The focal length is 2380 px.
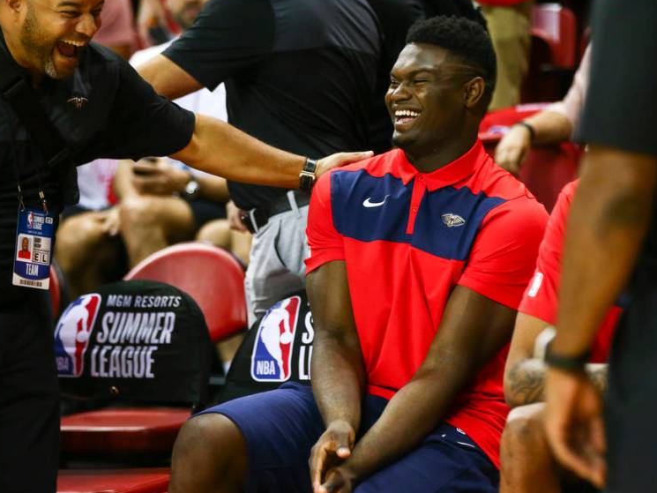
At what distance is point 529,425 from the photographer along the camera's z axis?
5.17 m

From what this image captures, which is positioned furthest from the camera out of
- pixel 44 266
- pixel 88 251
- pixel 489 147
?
pixel 88 251

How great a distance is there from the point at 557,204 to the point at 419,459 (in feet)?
2.37

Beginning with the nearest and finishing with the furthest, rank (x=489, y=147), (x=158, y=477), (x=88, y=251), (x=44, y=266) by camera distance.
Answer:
(x=44, y=266)
(x=158, y=477)
(x=489, y=147)
(x=88, y=251)

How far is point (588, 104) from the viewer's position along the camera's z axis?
321 cm

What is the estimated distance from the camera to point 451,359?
19.7 feet

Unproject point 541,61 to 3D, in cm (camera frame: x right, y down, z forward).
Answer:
(110, -96, 1228)

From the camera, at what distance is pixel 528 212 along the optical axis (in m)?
6.31

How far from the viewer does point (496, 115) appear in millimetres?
9205

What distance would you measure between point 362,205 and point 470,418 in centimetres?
75

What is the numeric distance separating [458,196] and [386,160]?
0.40 meters

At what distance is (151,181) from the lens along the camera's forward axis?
10402mm

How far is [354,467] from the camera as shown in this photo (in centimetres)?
579

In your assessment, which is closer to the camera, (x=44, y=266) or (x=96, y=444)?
(x=44, y=266)

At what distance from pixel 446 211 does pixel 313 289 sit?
18.9 inches

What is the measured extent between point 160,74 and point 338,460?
211 cm

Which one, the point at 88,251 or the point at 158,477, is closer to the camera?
the point at 158,477

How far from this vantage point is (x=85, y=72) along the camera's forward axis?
20.8 ft

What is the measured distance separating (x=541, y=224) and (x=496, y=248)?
19cm

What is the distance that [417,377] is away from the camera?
6032mm

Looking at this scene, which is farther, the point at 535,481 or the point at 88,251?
the point at 88,251

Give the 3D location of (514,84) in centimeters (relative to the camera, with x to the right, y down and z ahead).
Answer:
(85, -74, 1091)

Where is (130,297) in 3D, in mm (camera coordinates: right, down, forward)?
(-677, 175, 8154)
